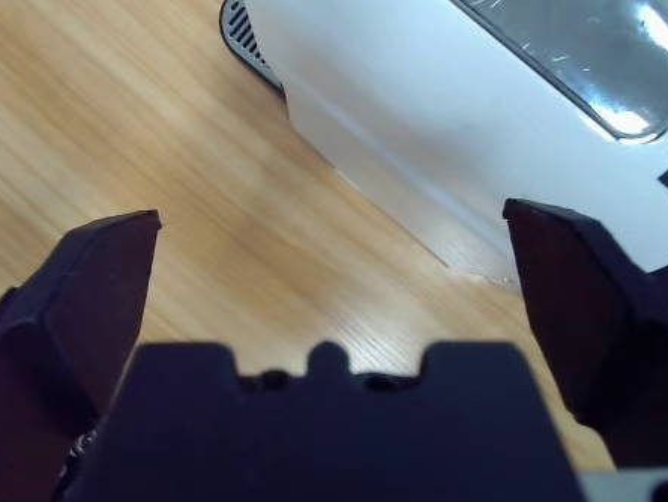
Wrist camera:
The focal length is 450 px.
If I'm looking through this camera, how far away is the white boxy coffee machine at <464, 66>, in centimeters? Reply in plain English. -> The white boxy coffee machine at <464, 66> sits 14.6 cm from the camera.
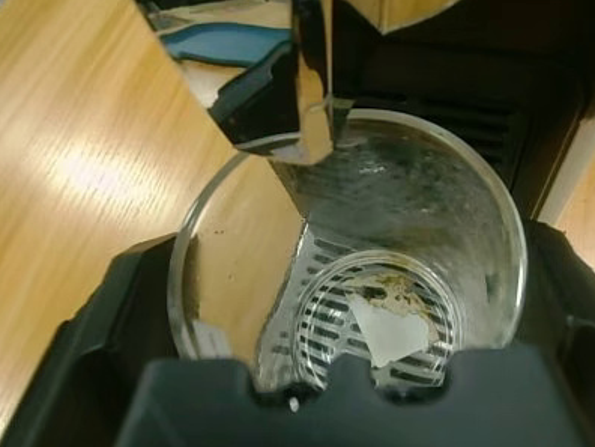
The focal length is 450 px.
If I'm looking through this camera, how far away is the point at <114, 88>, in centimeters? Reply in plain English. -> The point at <114, 88> sits 30.4 cm from the camera.
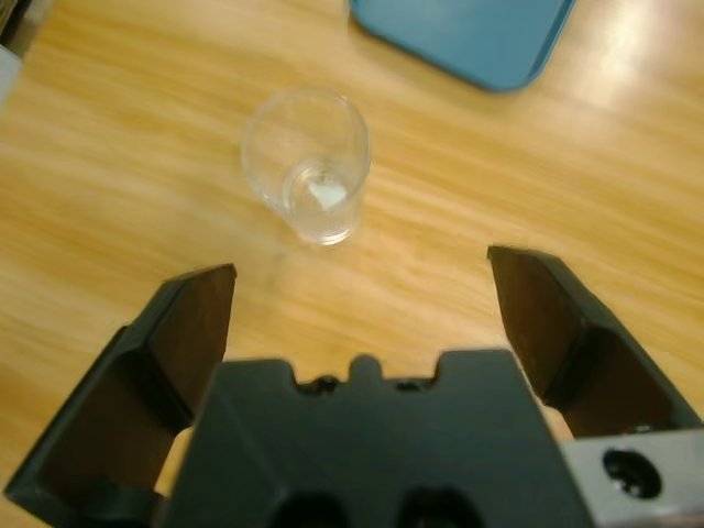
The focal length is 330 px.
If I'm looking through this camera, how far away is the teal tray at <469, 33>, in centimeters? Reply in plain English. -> The teal tray at <469, 33> sits 26.8 cm from the camera.
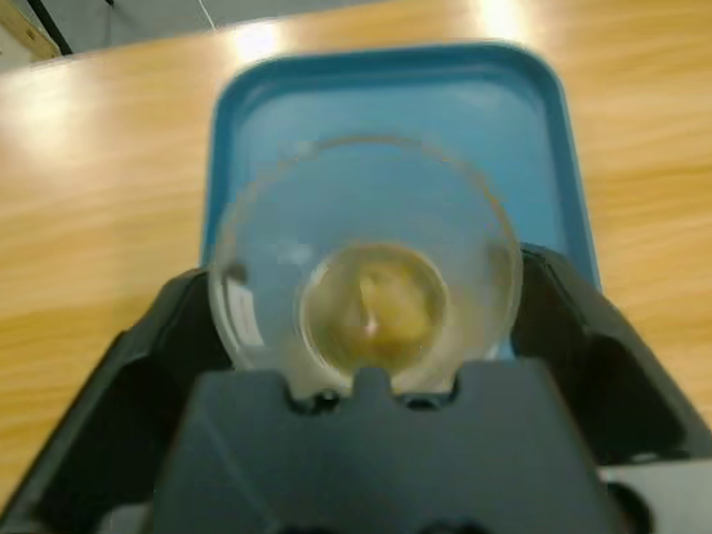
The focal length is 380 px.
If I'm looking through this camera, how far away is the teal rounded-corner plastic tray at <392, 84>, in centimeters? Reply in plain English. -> The teal rounded-corner plastic tray at <392, 84> sits 20.5 cm from the camera.
